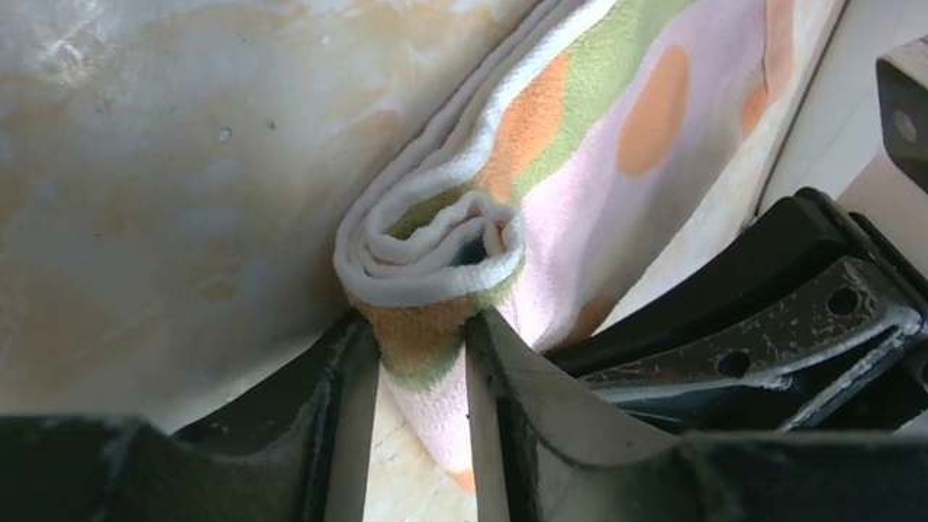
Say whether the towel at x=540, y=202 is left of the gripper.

no

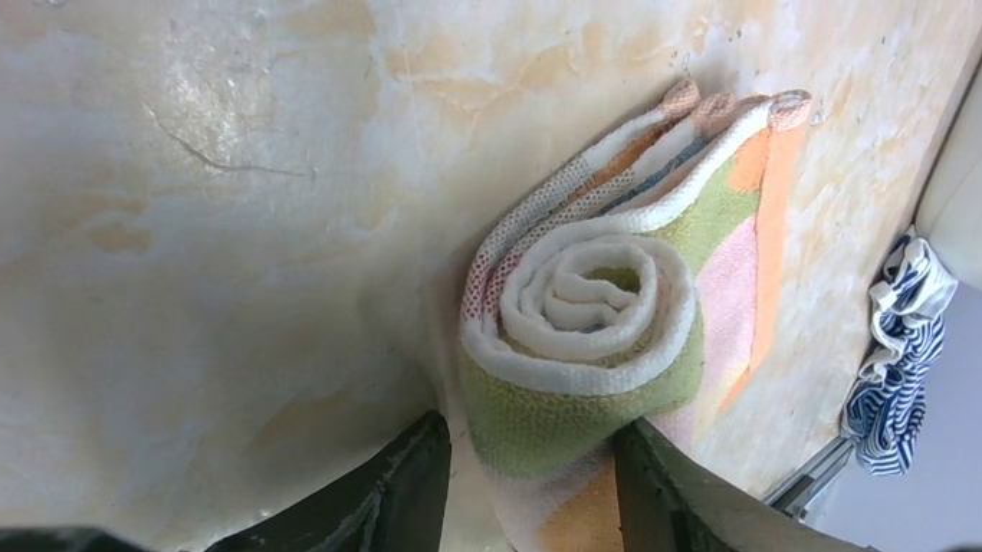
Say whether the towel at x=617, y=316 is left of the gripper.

no

